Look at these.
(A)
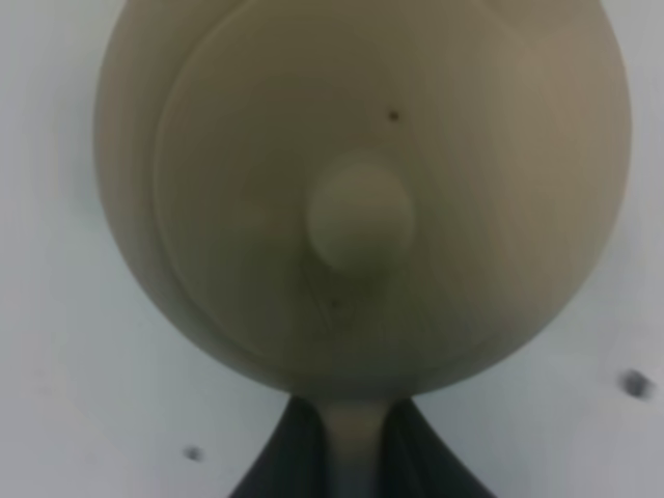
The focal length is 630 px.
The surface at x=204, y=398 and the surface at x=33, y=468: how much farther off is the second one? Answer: Roughly 0.039 metres.
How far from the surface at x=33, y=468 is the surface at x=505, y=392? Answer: Roughly 0.209 metres.
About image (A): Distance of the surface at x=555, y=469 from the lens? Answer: Roughly 0.197 metres.
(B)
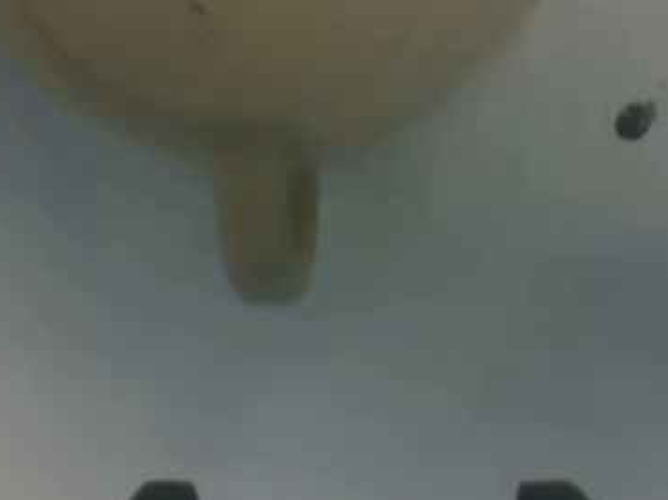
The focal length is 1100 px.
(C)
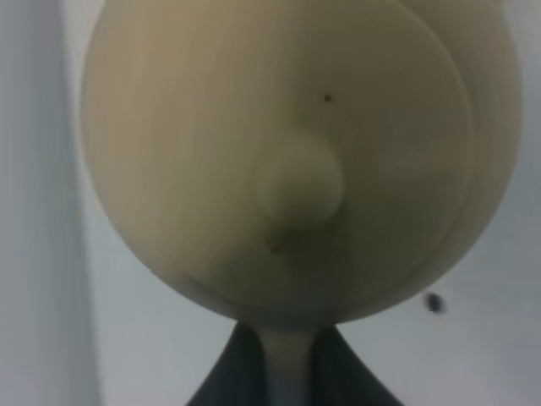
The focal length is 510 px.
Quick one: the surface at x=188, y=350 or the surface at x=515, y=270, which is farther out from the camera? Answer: The surface at x=188, y=350.
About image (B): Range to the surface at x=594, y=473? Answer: Roughly 0.239 metres.
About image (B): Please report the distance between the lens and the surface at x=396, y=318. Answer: Roughly 0.224 metres.
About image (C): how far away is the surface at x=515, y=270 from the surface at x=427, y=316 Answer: Roughly 0.042 metres.
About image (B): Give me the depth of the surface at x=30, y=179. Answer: Roughly 0.215 metres.
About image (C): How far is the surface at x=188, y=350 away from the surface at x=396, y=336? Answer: Roughly 0.156 metres.
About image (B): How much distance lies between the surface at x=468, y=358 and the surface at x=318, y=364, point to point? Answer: Roughly 0.031 metres.
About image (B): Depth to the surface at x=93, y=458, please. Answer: Roughly 0.247 metres.
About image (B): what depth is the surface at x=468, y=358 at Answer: Roughly 0.228 metres.
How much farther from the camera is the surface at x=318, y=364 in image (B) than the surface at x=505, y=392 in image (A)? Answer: 0.032 metres.
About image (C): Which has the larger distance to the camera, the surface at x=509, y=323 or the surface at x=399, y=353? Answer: The surface at x=399, y=353.
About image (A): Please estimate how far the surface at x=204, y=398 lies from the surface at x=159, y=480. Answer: Roughly 0.047 metres.
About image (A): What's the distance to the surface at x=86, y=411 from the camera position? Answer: Roughly 0.265 metres.
